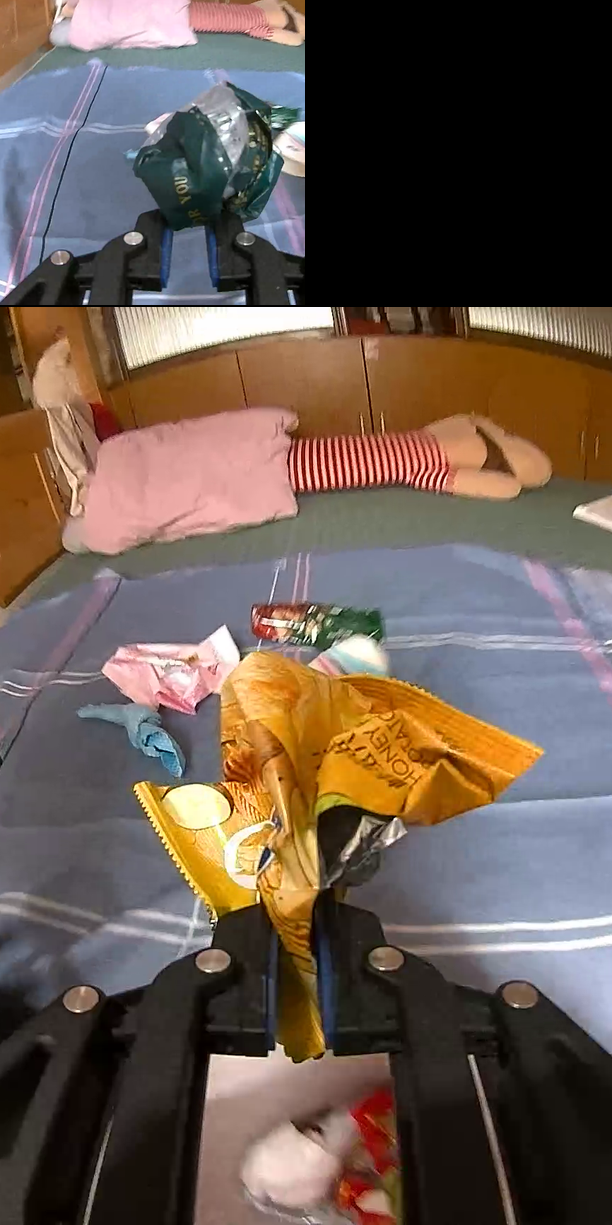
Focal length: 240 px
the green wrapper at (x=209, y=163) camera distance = 74 millimeters
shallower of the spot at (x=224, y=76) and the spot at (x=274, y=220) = the spot at (x=274, y=220)
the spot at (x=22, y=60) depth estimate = 735 millimeters
